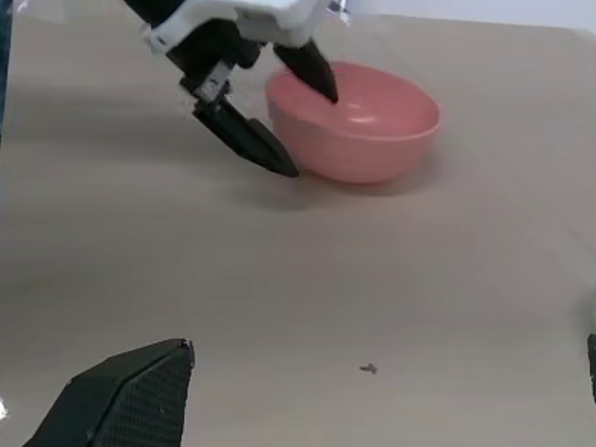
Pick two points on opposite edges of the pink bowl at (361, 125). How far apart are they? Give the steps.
Real size ≈ 11.6 cm
Edge pixels: (268, 102), (430, 143)
Size in the image = √((430 - 268)² + (143 - 102)²) = 167 px
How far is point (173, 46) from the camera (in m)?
0.345
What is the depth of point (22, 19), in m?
0.578
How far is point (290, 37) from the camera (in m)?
0.294
